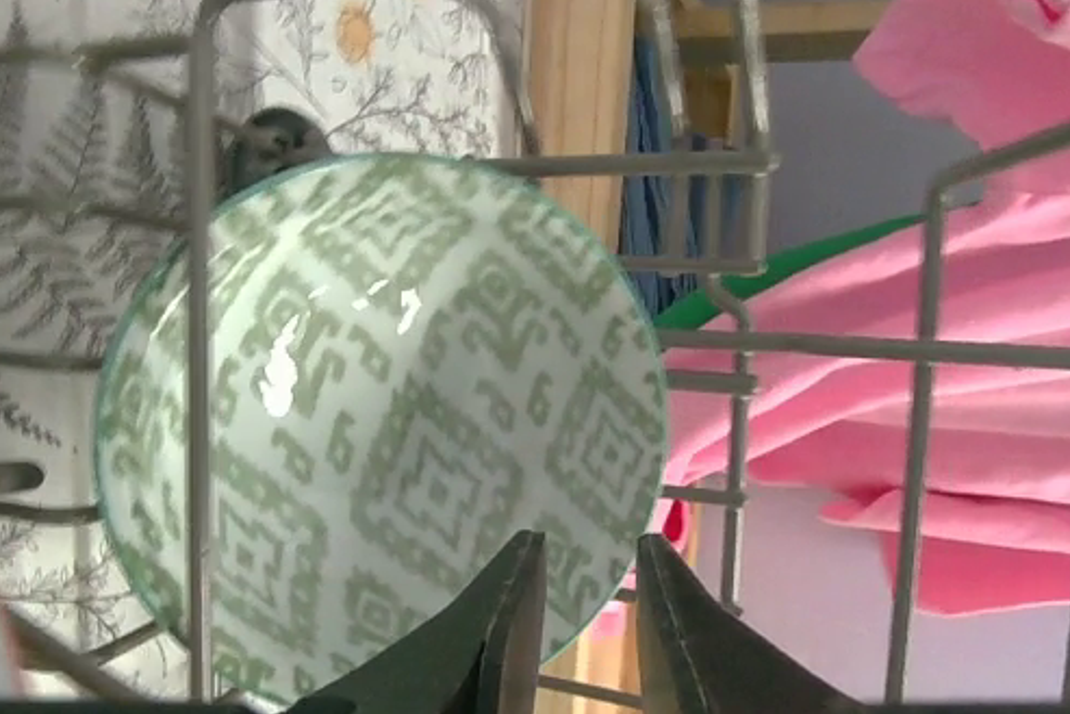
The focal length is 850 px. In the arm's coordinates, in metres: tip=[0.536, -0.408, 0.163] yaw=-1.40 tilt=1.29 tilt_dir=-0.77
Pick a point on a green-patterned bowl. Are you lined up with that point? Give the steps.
Green-patterned bowl: pixel (439, 372)
Going straight down, the gripper lands at: (10, 462)
Offset right in the picture ≈ 0.054 m
Offset up in the picture ≈ 0.017 m
Picture right, in the arm's axes = (cos(yaw), sin(yaw)) = (cos(-1.40), sin(-1.40)) = (0.170, -0.985)
Picture up, in the arm's axes = (-sin(yaw), cos(yaw)) = (0.985, 0.170)
Move = offset right · picture right + offset up · picture up = 0.054 · (0.170, -0.985) + 0.017 · (0.985, 0.170) = (0.026, -0.050) m
Goal = tip + move = (0.536, -0.408) + (0.026, -0.050) = (0.562, -0.458) m
Length of the move = √(0.026² + (-0.050)²) = 0.056 m
Lined up (within 0.02 m)? 0.056 ≥ 0.02, so no
